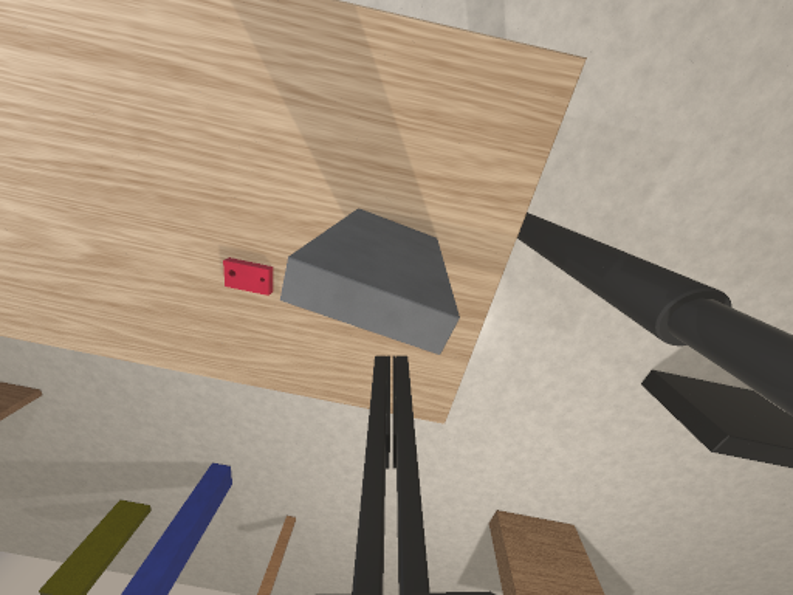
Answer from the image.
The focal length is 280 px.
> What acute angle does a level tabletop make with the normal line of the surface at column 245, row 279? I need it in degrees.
90°
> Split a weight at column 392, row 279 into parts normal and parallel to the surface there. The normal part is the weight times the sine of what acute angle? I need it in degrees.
0°
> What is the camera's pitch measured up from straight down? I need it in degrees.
25°
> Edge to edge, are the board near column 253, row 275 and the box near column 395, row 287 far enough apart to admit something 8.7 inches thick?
no
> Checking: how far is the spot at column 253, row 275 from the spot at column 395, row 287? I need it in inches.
11.8 inches
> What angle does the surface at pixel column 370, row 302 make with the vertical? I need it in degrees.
90°
